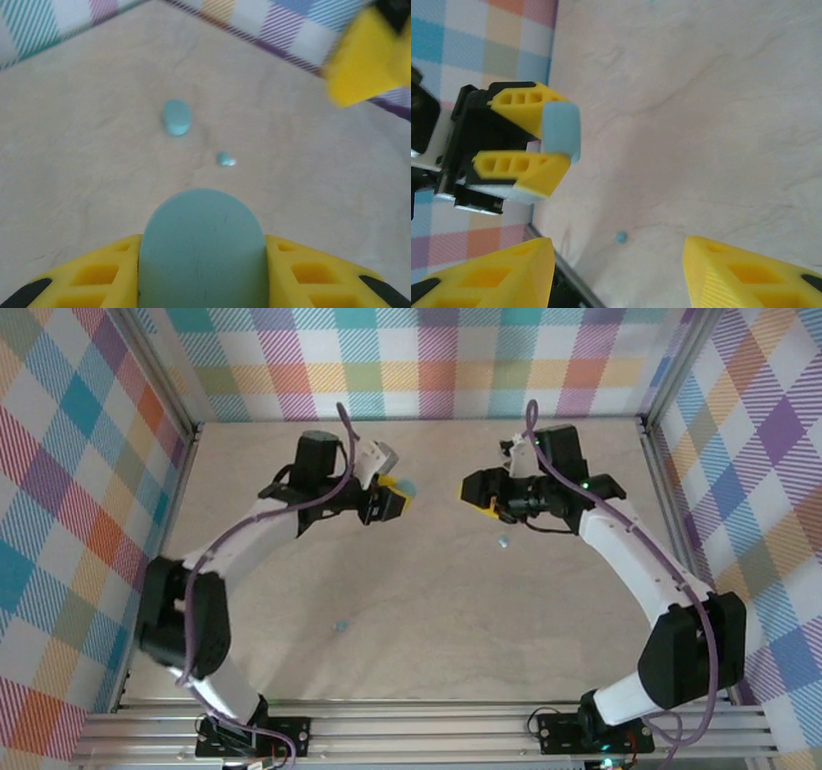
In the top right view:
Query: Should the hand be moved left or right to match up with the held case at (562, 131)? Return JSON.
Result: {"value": "left"}
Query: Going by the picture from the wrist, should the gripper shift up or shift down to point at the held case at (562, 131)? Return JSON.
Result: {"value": "up"}
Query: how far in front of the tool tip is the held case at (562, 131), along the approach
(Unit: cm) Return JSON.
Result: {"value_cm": 9.1}
